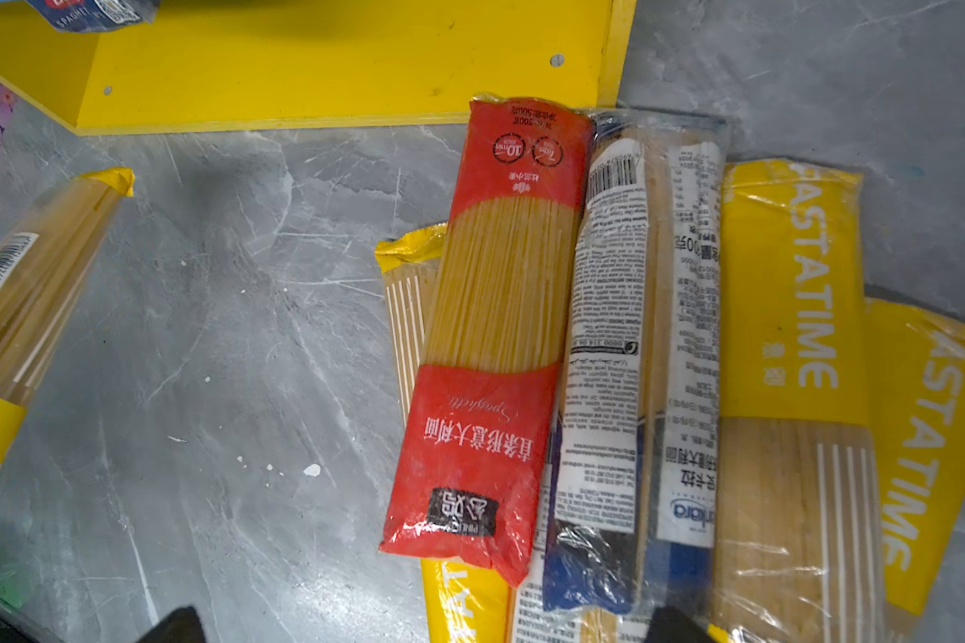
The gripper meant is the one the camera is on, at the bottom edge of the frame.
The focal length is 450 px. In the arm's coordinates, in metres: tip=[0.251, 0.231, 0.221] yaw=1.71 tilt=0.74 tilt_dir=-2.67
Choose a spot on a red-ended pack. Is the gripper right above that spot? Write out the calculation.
Red-ended pack: pixel (466, 490)
Spot straight below the gripper: (502, 538)
Offset right in the picture ~ -0.016 m
Offset up in the picture ~ 0.023 m
Picture right, in the arm's axes = (cos(yaw), sin(yaw)) = (cos(1.71), sin(1.71)) = (-0.139, 0.990)
Picture up, in the arm's axes = (-sin(yaw), cos(yaw)) = (-0.990, -0.139)
Move = offset right * picture right + offset up * picture up = -0.016 * (-0.139, 0.990) + 0.023 * (-0.990, -0.139) = (-0.021, -0.019) m
Goal = tip + move = (0.251, 0.231) + (-0.021, -0.019) = (0.230, 0.212) m
Distance to move = sqrt((-0.021)**2 + (-0.019)**2) = 0.028 m
Lined up (within 0.02 m)? 0.028 >= 0.02, so no
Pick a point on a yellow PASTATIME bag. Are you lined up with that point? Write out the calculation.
Yellow PASTATIME bag: pixel (792, 367)
Spot straight below the gripper: (502, 538)
Offset right in the picture ~ 0.148 m
Offset up in the picture ~ 0.079 m
Picture right, in the arm's axes = (cos(yaw), sin(yaw)) = (cos(1.71), sin(1.71)) = (-0.139, 0.990)
Picture up, in the arm's axes = (-sin(yaw), cos(yaw)) = (-0.990, -0.139)
Move = offset right * picture right + offset up * picture up = 0.148 * (-0.139, 0.990) + 0.079 * (-0.990, -0.139) = (-0.099, 0.136) m
Goal = tip + move = (0.251, 0.231) + (-0.099, 0.136) = (0.152, 0.367) m
Distance to move = sqrt((-0.099)**2 + 0.136**2) = 0.168 m
Lined up (within 0.02 m)? 0.168 >= 0.02, so no
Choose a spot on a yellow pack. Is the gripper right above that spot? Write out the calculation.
Yellow pack: pixel (940, 367)
Spot straight below the gripper: (502, 538)
Offset right in the picture ~ 0.218 m
Offset up in the picture ~ 0.078 m
Picture right, in the arm's axes = (cos(yaw), sin(yaw)) = (cos(1.71), sin(1.71)) = (-0.139, 0.990)
Picture up, in the arm's axes = (-sin(yaw), cos(yaw)) = (-0.990, -0.139)
Move = offset right * picture right + offset up * picture up = 0.218 * (-0.139, 0.990) + 0.078 * (-0.990, -0.139) = (-0.108, 0.205) m
Goal = tip + move = (0.251, 0.231) + (-0.108, 0.205) = (0.143, 0.436) m
Distance to move = sqrt((-0.108)**2 + 0.205**2) = 0.232 m
Lined up (within 0.02 m)? 0.232 >= 0.02, so no
